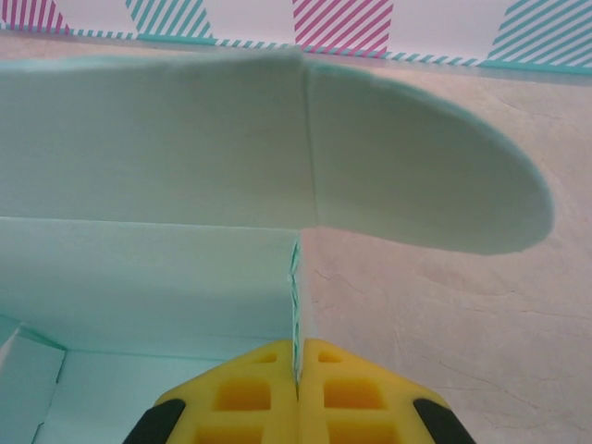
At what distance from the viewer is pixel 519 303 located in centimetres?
19.9

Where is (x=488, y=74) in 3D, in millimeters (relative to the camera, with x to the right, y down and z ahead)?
(163, -123, 298)

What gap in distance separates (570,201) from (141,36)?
0.415 meters

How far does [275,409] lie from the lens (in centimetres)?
6.1

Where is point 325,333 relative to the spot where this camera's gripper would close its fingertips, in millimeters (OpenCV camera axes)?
(17, 26, 107)

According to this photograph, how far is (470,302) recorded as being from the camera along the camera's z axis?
0.202m

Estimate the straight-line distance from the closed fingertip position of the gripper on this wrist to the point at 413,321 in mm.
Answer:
127

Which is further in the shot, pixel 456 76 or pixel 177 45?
pixel 177 45

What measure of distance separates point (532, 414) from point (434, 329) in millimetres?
56

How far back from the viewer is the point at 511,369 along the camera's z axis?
0.600 ft

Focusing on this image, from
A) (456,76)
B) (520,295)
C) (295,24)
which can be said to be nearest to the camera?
(520,295)

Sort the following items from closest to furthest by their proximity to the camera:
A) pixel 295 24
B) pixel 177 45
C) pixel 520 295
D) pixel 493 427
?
pixel 493 427 < pixel 520 295 < pixel 295 24 < pixel 177 45

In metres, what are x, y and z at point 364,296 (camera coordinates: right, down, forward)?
(0.042, 0.042, 0.209)

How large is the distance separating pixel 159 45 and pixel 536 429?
16.35 inches

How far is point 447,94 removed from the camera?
287mm

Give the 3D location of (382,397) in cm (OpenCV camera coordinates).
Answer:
(1.7, 3.2, 6.6)

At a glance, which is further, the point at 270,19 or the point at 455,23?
the point at 270,19

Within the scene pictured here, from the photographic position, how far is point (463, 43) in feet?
1.027

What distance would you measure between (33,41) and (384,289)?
43.2 centimetres

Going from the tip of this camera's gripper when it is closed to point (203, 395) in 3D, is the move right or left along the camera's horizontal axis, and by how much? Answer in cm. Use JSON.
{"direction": "left", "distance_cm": 1.7}

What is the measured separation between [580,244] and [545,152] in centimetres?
7.3

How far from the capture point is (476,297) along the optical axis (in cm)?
20.3

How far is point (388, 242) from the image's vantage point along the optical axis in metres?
0.225

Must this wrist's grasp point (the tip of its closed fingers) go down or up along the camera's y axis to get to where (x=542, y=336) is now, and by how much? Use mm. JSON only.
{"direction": "down", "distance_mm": 25}

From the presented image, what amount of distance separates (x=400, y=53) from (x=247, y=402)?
0.342 metres

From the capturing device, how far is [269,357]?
0.081 m

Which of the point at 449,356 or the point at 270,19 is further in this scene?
the point at 270,19
